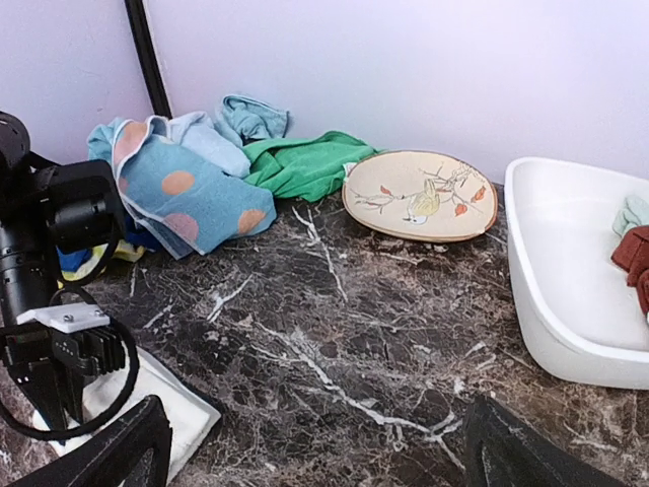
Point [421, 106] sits 0.479 m from the camera.
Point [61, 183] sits 0.220 m from the camera.
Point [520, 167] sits 0.345 m from the camera.
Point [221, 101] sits 0.611 m from the camera.
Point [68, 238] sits 0.232 m from the camera.
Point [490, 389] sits 0.243 m from the camera.
